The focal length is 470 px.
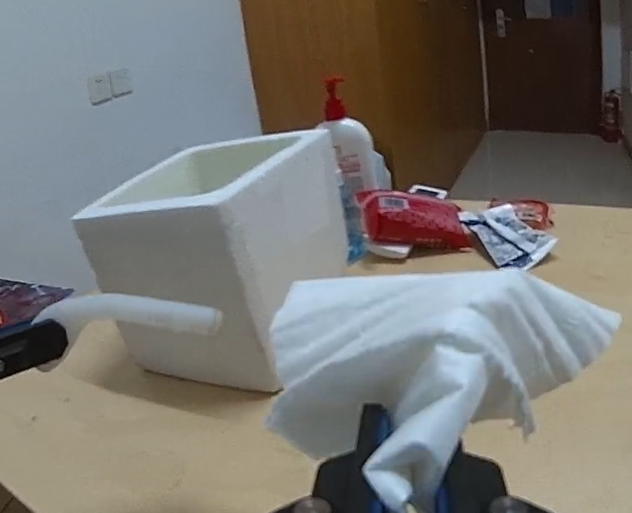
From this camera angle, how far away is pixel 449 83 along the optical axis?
2.612 metres

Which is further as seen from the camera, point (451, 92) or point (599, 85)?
point (599, 85)

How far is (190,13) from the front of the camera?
1548 mm

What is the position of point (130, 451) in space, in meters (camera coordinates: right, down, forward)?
(-0.153, 0.146, 0.329)

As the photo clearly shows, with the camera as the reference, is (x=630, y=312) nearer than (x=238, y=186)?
No

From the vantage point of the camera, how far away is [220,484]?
284 mm

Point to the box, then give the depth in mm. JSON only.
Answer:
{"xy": [223, 253], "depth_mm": 301}

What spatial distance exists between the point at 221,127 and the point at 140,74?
1.487ft

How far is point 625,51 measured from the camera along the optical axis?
2750 mm

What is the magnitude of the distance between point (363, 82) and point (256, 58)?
497 mm

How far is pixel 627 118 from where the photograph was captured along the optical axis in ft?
9.320

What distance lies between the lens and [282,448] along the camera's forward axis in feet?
0.997

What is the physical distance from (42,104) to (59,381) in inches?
39.02

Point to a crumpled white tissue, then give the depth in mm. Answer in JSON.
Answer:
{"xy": [445, 344], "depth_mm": 96}

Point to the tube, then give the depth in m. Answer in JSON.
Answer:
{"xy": [137, 309], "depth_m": 0.200}

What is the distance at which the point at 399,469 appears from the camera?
0.082m

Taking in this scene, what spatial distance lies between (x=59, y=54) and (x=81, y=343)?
1032mm

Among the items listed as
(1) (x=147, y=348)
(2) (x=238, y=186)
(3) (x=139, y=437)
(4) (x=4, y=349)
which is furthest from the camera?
(1) (x=147, y=348)

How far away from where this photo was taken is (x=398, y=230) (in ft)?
1.625

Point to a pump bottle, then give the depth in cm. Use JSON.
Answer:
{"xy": [348, 144], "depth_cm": 54.5}

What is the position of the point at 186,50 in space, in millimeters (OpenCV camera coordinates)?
(-496, -748, 1565)
